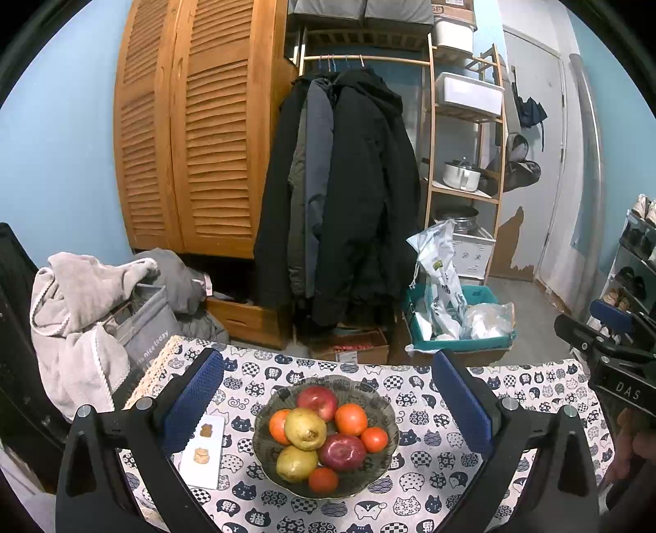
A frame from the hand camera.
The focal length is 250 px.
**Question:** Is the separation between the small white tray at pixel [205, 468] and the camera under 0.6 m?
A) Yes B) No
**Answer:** A

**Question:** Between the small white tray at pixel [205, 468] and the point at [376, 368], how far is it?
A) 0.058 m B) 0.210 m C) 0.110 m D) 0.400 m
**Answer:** D

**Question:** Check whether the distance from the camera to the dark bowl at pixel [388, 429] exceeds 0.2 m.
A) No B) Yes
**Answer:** B

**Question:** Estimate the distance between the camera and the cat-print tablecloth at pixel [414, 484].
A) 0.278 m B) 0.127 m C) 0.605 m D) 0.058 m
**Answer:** A

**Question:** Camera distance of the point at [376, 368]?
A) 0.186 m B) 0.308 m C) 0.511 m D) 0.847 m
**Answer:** C

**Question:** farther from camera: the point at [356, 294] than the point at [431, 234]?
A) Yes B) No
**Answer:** A

